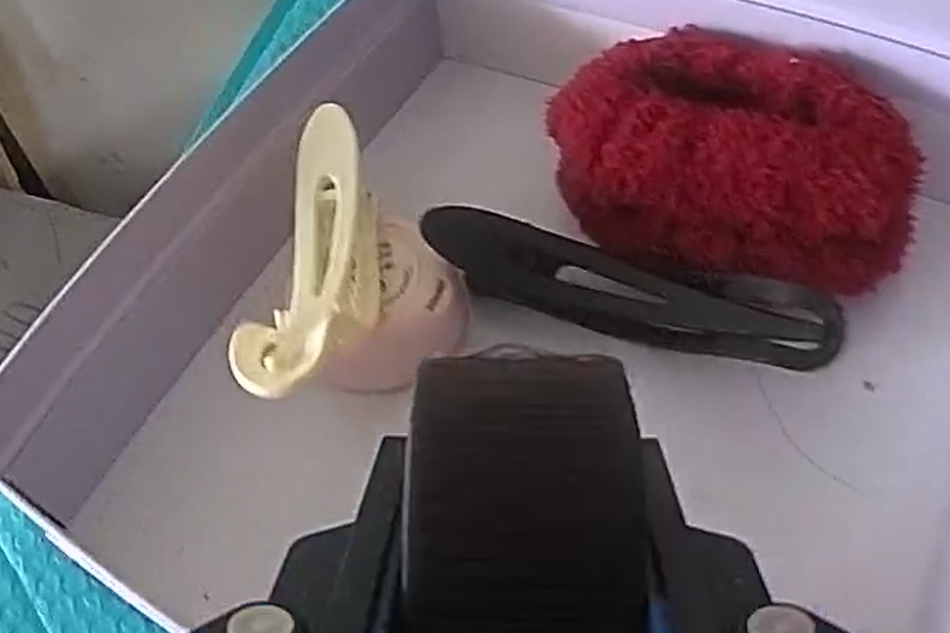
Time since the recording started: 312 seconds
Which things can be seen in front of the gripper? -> There is a cream claw clip, a pale pink rounded object, a black hair clip and a fluffy red scrunchie.
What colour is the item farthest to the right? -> Red
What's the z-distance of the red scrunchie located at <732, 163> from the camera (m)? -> 0.250 m
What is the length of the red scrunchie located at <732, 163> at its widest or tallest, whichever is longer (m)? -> 0.120 m
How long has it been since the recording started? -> 312 seconds
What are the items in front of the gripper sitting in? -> They are sitting in a shallow open box with a pale floor.
